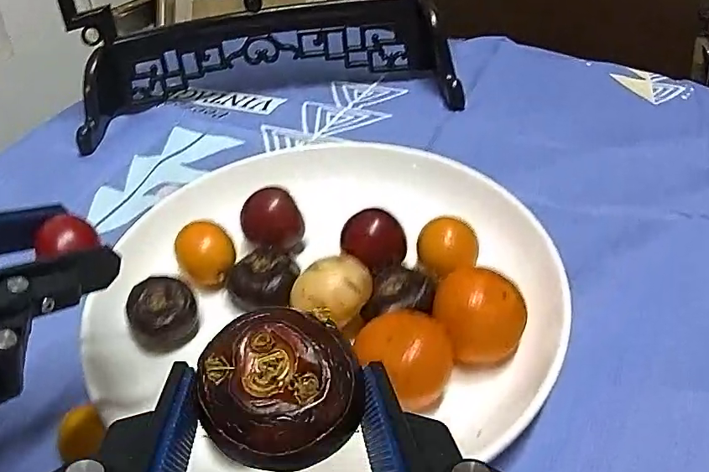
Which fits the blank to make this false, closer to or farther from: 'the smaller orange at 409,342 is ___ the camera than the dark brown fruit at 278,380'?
closer to
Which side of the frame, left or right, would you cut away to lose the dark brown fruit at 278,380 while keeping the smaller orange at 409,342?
left
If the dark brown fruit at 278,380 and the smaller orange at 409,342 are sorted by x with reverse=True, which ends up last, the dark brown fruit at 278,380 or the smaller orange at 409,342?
the dark brown fruit
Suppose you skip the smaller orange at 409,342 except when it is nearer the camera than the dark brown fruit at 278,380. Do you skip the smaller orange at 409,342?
yes
